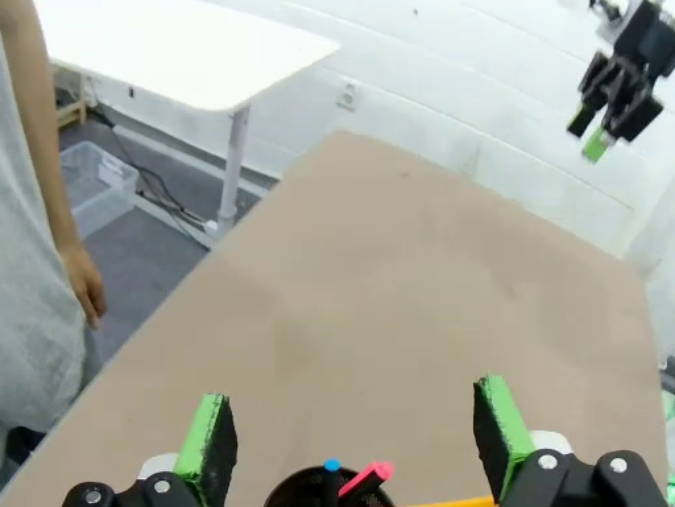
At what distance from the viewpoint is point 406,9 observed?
1.487 m

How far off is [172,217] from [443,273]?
58.27 inches

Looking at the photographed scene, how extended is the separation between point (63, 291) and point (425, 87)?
1.473m

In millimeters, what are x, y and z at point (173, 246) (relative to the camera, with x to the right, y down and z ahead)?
(-619, -30, 1734)

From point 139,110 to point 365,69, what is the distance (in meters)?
1.168

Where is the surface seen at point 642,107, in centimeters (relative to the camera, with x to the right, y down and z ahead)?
(28.6, -13.9, 37.1)

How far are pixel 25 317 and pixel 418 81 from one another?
60.44 inches

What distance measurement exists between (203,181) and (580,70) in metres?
1.594

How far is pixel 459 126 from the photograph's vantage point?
1.676 m

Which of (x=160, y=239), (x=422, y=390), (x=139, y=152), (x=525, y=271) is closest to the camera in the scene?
(x=422, y=390)

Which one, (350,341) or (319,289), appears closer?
(350,341)

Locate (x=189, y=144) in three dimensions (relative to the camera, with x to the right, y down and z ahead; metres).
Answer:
(-0.697, -0.516, 2.144)

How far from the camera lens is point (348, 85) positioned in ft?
5.664

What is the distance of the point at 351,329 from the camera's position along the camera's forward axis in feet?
1.545

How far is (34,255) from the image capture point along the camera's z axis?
0.385m

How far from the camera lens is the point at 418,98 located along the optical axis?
65.66 inches

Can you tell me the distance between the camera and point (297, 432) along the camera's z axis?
0.376 meters

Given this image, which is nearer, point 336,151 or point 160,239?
point 336,151

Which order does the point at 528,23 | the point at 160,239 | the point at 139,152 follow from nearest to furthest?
1. the point at 528,23
2. the point at 160,239
3. the point at 139,152

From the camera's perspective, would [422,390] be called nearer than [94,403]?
No

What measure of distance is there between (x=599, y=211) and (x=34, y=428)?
1.854 meters

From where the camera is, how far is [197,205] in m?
1.937

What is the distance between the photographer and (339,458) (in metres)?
0.368
